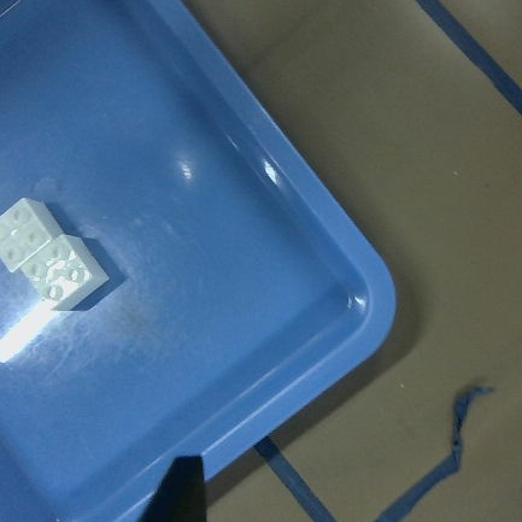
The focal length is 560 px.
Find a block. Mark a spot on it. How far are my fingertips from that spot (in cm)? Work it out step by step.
Where the fingertips would meet: at (372, 469), depth ≈ 16.0 cm
Block: at (27, 227), depth ≈ 31.9 cm
Forward = object depth − fingertip depth = 31.9 − 16.0 = 15.9 cm
Right of the fingertips ≈ -18.7 cm
Down from the fingertips ≈ -7.9 cm
Total distance = √(forward² + right² + down²) = √(15.9² + (-18.7)² + (-7.9)²) = 25.8 cm
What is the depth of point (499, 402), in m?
0.307
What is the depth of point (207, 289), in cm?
32.6
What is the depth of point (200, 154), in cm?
33.3
